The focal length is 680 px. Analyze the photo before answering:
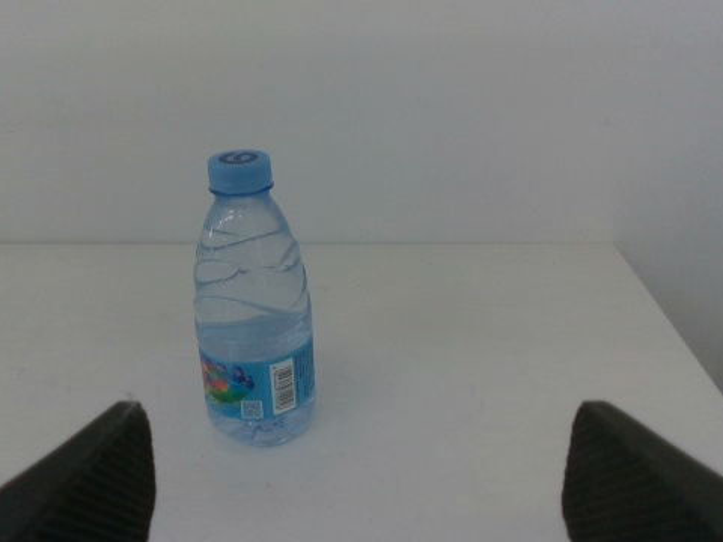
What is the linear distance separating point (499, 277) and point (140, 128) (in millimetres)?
342

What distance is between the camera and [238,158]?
341 mm

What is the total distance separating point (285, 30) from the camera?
0.56 meters

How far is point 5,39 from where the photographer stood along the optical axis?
1.851 ft

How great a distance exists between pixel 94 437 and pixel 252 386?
0.887 feet

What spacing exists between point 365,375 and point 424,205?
0.738ft

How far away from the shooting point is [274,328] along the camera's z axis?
35.9cm

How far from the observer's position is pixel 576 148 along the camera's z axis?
60.5cm

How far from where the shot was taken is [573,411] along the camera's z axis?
1.385 ft

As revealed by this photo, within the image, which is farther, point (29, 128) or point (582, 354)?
point (29, 128)

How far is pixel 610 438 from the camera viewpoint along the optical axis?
0.339 feet

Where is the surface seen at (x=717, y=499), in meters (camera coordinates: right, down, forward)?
(0.043, 0.028, 0.086)

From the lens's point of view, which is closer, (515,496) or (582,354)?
(515,496)

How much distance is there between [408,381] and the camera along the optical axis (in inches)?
17.67

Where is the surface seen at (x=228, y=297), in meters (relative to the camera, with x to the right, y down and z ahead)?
(-0.069, 0.014, 0.348)

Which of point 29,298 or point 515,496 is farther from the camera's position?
point 29,298

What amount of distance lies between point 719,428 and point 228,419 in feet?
0.93

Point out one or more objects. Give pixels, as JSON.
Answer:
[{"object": "water bottle", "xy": [252, 301]}]
